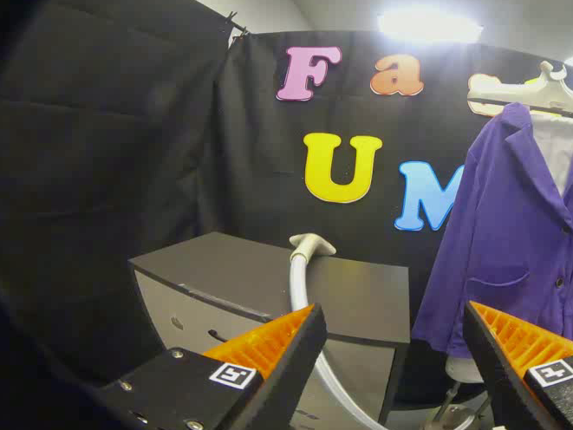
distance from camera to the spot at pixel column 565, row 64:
25 in
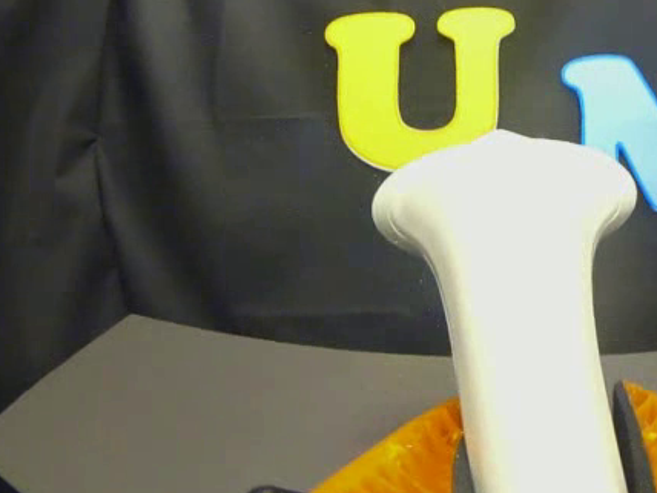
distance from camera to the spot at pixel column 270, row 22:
31 in
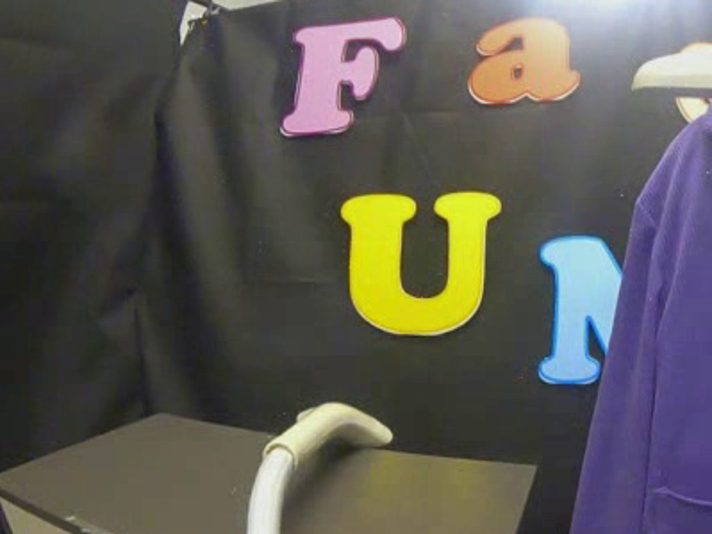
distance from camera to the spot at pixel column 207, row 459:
24 in
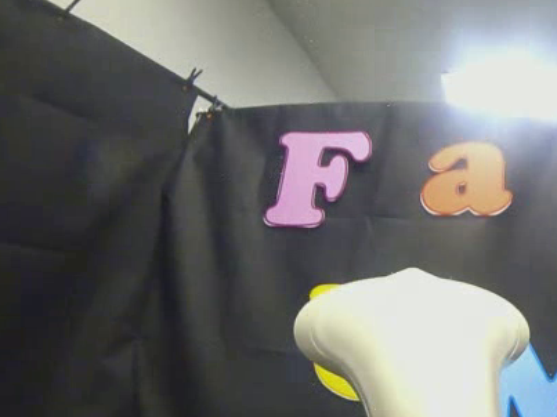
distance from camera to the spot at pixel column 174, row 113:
54 in
